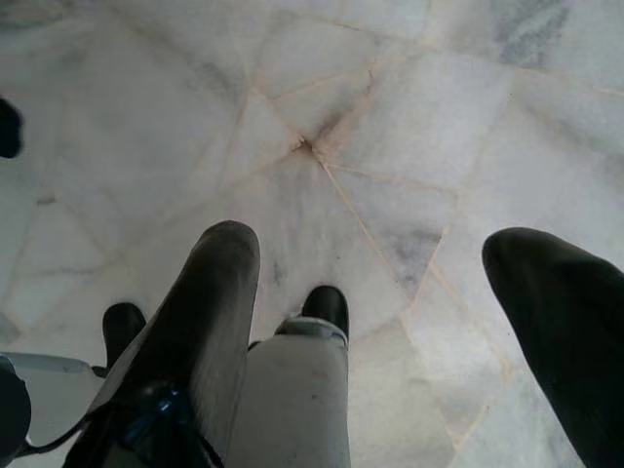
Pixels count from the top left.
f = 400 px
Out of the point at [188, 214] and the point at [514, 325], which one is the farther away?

The point at [188, 214].

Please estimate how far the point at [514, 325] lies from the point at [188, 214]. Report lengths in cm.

Around 60.4 centimetres.

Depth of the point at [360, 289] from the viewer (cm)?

Around 61.2 centimetres.

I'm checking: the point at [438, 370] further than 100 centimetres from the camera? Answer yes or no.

No.

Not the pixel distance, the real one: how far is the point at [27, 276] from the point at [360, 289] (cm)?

Around 54.1 centimetres.

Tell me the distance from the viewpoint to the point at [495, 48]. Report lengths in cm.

Around 62.5 centimetres.

